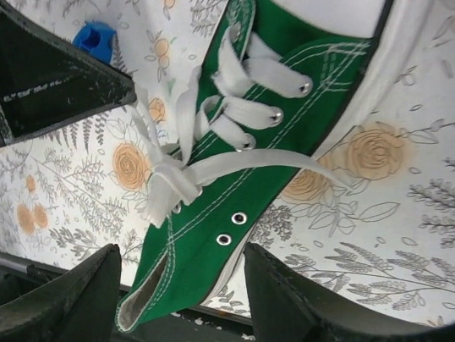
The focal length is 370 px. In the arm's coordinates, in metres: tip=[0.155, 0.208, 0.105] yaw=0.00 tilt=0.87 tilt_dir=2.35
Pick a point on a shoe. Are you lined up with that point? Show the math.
Shoe: pixel (300, 72)
Where the gripper would land if it went straight down: (265, 211)
Gap right in the picture ≈ 0.021 m
Gap up in the picture ≈ 0.070 m
Picture right, in the arm's axes = (cos(yaw), sin(yaw)) = (cos(0.00), sin(0.00)) = (1.000, 0.000)
Picture up, in the arm's axes = (-sin(yaw), cos(yaw)) = (0.000, 1.000)
Move = gap right × picture right + gap up × picture up = 0.021 × (1.000, 0.000) + 0.070 × (0.000, 1.000) = (0.021, 0.070) m
New position = tip + move = (0.155, 0.208) + (0.021, 0.070) = (0.176, 0.278) m
Length of the move = √(0.021² + 0.070²) = 0.073 m
Lined up (within 0.02 m)? 0.073 ≥ 0.02, so no
